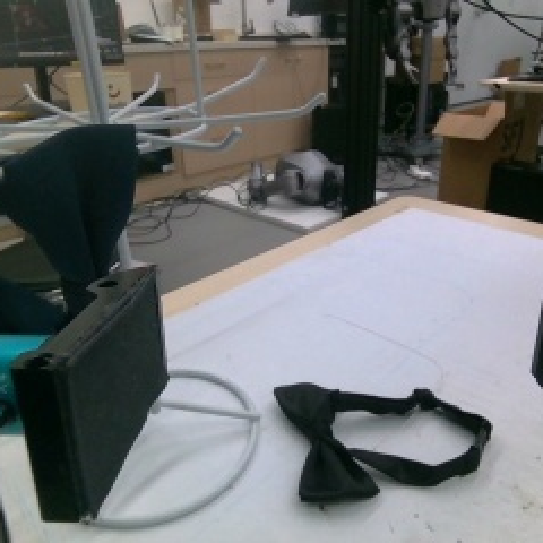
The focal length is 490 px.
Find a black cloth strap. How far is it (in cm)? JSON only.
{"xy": [335, 480], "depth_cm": 28.0}
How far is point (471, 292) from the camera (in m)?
0.502
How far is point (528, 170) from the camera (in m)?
2.087
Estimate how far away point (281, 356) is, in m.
0.409
